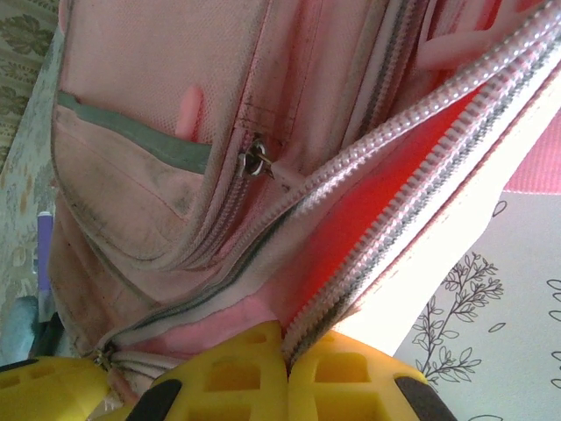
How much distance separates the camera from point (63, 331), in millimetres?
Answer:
Approx. 374 millimetres.
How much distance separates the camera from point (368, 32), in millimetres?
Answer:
Approx. 94 millimetres.
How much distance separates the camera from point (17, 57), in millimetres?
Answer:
Approx. 516 millimetres.
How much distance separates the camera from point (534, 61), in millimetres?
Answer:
Approx. 64 millimetres.
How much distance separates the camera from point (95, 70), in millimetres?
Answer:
Approx. 200 millimetres.
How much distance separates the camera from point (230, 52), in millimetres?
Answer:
Approx. 118 millimetres.
